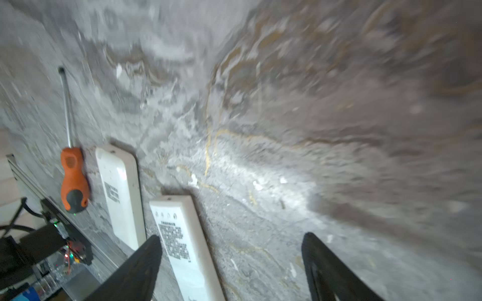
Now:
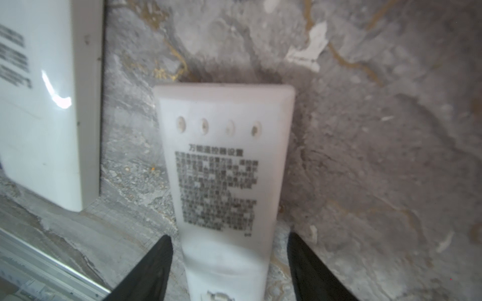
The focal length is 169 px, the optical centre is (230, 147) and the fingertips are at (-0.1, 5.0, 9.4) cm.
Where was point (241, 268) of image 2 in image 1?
[195, 281]
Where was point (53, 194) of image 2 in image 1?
[128, 242]
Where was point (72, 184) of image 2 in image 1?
[134, 237]
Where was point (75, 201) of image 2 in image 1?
[135, 245]
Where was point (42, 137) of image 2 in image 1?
[123, 218]
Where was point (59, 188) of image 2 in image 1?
[130, 239]
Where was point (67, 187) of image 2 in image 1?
[132, 239]
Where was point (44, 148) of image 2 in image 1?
[124, 223]
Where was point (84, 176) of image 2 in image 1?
[138, 233]
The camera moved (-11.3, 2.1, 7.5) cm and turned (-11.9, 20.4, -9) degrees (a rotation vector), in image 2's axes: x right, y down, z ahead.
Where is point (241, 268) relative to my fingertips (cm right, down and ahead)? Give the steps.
Match in image 1: (195, 281)
Lens distortion: small
Without the rotation = (195, 281) rotated by (11.9, -20.4, 9) degrees = (114, 236)
Disparity in x = 114 - 241 = -127 px
Pixels from centre = 114 - 230 = -116 px
Depth = (focal length × move right - pixels from centre × move ahead) / disparity = (169 × (-11.3) - (-116) × 7.5) / (-127) = (-1909.7 - (-870)) / (-127) = -1039.7 / (-127) = 8.2 cm
Right of the camera ≈ 0.6 cm
Down from the camera ≈ 5.5 cm
Offset = (right, down, depth) - fingertips = (0.6, 5.5, 8.2) - (-0.1, 5.0, 9.4) = (0.7, 0.5, -1.2) cm
Would closing now pinch that exact spot? yes
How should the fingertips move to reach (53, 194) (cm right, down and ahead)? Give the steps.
Match in image 1: (128, 242)
Lens distortion: small
Without the rotation = (128, 242) rotated by (11.9, -20.4, 9) degrees = (19, 199)
Disparity in x = 19 - 53 = -34 px
Pixels from centre = 19 - 230 = -211 px
Depth = (focal length × move right - pixels from centre × move ahead) / disparity = (169 × (-11.3) - (-211) × 7.5) / (-34) = (-1909.7 - (-1582.5)) / (-34) = -327.2 / (-34) = 9.6 cm
Right of the camera ≈ -10.1 cm
Down from the camera ≈ 2.5 cm
Offset = (right, down, depth) - fingertips = (-10.1, 2.5, 9.6) - (-0.1, 5.0, 9.4) = (-10.0, -2.5, 0.2) cm
Would closing now pinch that exact spot? no
